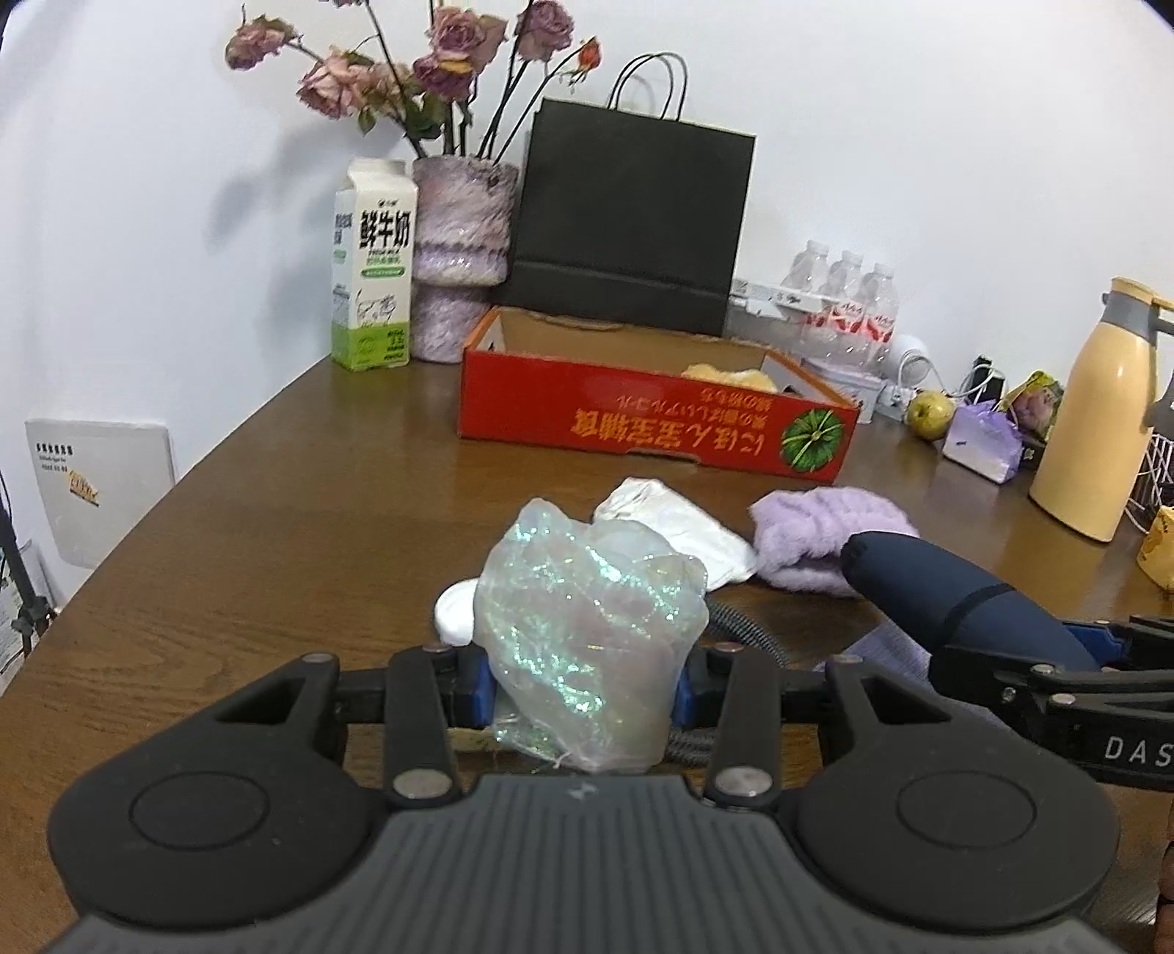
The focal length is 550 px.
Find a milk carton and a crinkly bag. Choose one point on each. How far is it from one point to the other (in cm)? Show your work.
Milk carton: pixel (370, 267), depth ≈ 50.3 cm
Crinkly bag: pixel (587, 630), depth ≈ 11.2 cm
Gap in the image plane ≈ 34.0 cm
Depth gap = 50.3 - 11.2 = 39.1 cm
Distance = √(gap in the image plane² + depth gap²) = √(34.0² + 39.1²) = 51.8 cm
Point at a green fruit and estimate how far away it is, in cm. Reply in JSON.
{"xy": [930, 414], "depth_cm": 62.7}
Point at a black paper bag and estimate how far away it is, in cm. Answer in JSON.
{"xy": [630, 219], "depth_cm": 55.8}
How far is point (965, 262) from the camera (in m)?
0.70
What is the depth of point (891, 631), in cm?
25.9
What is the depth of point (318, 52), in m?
0.49
